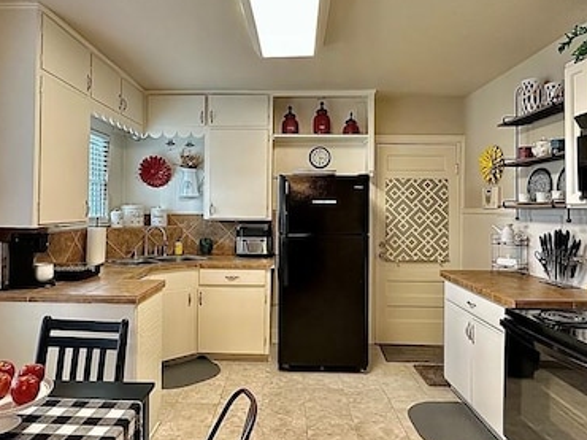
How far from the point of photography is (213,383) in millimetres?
3824

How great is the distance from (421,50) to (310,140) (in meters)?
1.59

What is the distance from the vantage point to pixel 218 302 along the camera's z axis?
433cm

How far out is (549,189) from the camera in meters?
3.26

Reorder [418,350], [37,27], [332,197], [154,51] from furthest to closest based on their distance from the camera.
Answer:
[418,350], [332,197], [154,51], [37,27]

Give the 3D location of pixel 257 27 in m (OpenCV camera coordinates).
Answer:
(-0.21, -1.10, 2.73)

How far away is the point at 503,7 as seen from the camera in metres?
2.68

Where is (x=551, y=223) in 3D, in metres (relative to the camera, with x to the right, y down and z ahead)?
(1.69, 0.02, 3.27)

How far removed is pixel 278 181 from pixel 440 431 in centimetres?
239

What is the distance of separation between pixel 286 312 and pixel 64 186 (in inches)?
80.1

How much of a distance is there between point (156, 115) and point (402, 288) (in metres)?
2.96

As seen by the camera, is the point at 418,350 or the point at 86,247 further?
the point at 418,350

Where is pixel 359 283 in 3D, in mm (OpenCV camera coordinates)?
(541, 525, 4103)

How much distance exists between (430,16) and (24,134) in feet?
7.83

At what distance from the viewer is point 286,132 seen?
4.60 meters

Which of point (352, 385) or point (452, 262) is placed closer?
point (352, 385)

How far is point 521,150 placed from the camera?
3417mm

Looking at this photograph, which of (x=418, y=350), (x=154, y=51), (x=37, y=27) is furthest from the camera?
(x=418, y=350)

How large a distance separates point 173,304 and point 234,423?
4.20ft

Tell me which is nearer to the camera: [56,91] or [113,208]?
[56,91]

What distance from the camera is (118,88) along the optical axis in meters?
3.84

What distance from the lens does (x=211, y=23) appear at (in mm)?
2860

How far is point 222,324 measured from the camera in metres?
4.33
